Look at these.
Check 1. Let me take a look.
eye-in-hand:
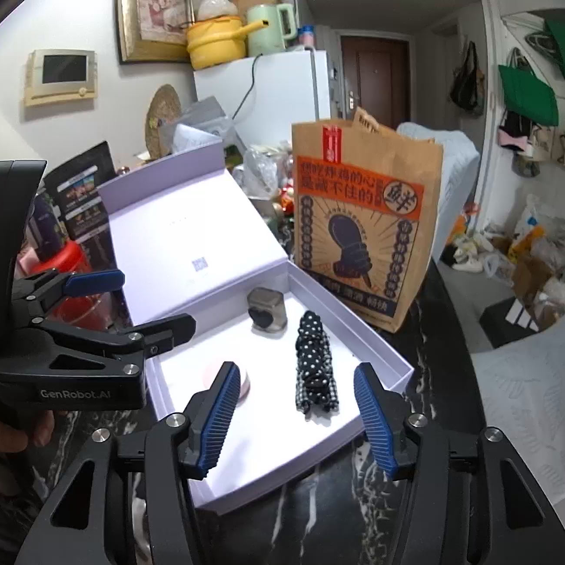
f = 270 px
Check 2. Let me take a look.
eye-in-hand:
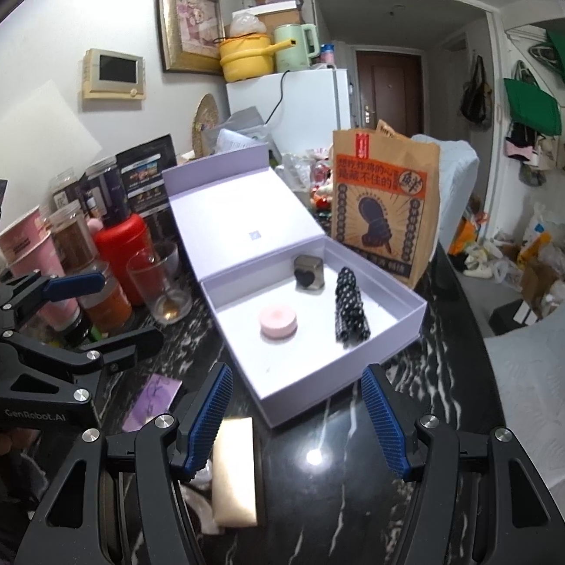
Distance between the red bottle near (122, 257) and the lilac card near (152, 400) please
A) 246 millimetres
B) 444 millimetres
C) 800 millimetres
A
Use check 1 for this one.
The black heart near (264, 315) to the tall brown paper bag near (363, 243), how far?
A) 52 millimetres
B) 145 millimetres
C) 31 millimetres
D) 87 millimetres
B
